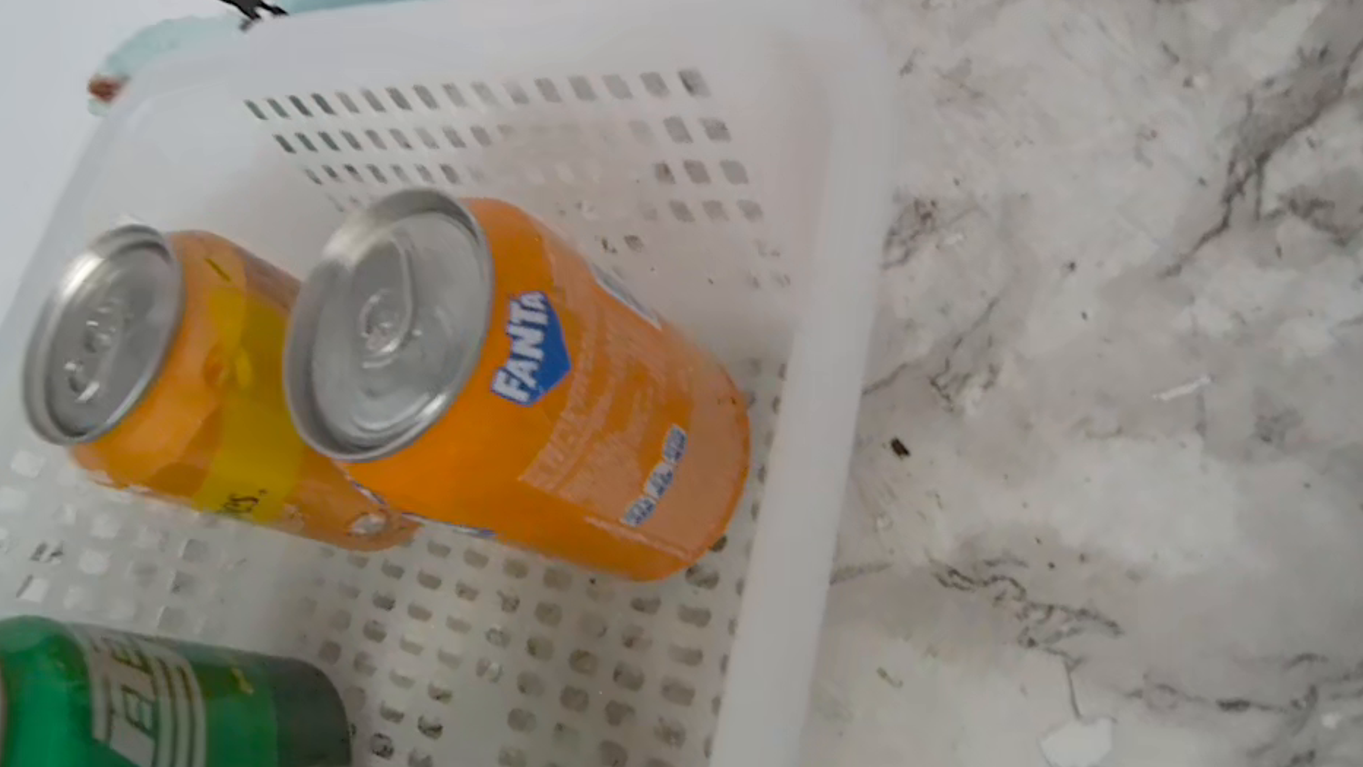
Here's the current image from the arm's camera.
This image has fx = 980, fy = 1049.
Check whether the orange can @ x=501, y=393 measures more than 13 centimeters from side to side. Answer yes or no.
no
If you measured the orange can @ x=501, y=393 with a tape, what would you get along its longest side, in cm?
12.0 centimeters
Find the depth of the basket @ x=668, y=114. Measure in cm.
23.7 centimeters
